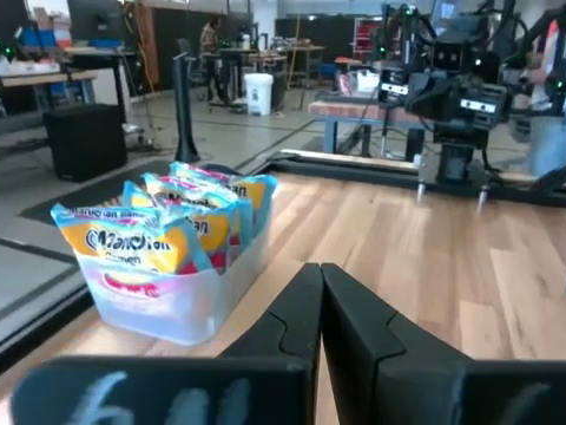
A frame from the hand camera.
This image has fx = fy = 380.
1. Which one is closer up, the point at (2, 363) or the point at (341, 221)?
The point at (2, 363) is the nearer one.
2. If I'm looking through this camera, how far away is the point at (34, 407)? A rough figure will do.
Its depth is about 4 centimetres.
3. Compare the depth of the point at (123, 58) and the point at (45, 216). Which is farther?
Farther: the point at (123, 58)
